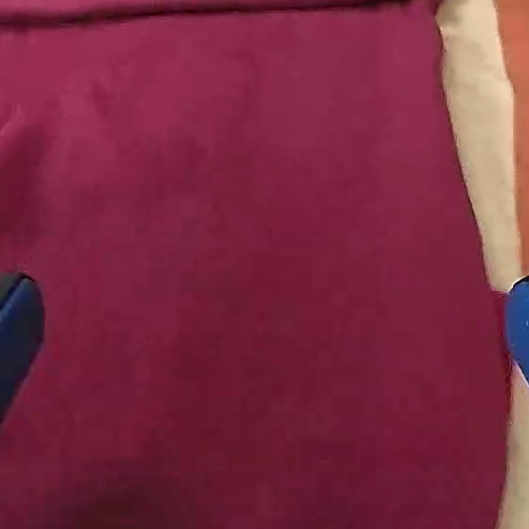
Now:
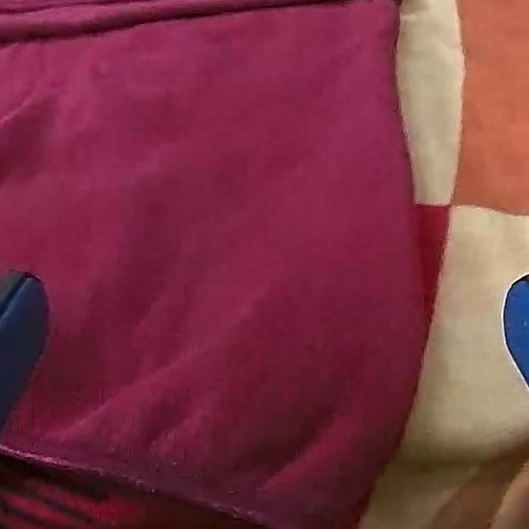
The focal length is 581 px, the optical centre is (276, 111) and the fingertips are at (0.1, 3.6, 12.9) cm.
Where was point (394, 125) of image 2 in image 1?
[453, 180]
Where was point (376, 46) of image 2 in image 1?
[420, 73]
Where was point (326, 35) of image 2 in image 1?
[360, 53]
